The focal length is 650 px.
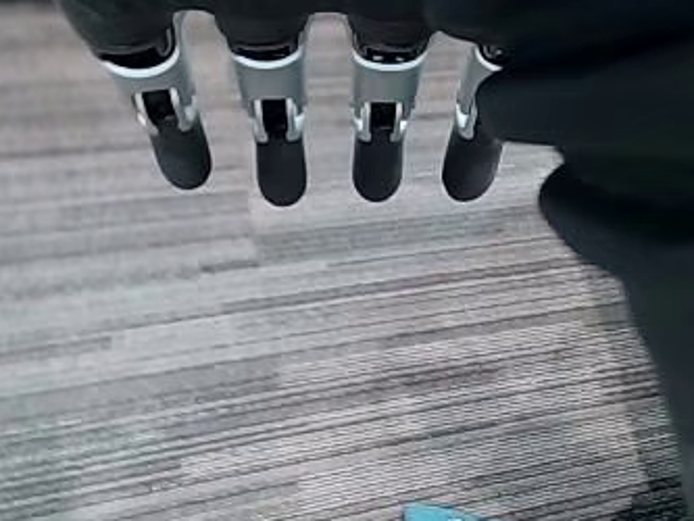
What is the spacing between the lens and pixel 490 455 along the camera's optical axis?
58.1cm

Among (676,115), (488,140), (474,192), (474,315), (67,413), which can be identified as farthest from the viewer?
(474,315)

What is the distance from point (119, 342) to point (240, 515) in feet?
0.607

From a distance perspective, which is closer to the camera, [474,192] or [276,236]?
[474,192]

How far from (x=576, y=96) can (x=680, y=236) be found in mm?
16

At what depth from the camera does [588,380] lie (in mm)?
623

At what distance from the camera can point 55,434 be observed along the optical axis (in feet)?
1.779

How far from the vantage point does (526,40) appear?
0.066 metres

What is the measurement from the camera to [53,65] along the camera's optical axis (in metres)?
0.671

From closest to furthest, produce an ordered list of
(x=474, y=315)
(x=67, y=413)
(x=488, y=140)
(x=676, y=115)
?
(x=676, y=115), (x=488, y=140), (x=67, y=413), (x=474, y=315)

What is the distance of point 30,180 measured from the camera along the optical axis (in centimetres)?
62.5

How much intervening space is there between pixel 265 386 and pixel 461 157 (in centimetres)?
44.1

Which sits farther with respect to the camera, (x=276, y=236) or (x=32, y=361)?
(x=276, y=236)

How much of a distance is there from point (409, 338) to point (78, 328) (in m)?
0.300

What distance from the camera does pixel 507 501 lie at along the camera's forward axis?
0.565 m

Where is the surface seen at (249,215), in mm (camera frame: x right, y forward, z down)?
(-96, 648, -43)

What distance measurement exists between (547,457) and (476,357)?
0.111m

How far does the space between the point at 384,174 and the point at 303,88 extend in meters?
0.040

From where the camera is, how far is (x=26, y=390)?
553mm

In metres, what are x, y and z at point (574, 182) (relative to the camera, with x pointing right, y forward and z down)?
(0.025, 0.073, -0.009)

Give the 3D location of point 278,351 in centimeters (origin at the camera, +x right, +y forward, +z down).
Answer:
(-6.3, 59.8, 8.5)

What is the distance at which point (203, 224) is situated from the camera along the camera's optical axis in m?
0.637

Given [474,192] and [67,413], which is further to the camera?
[67,413]
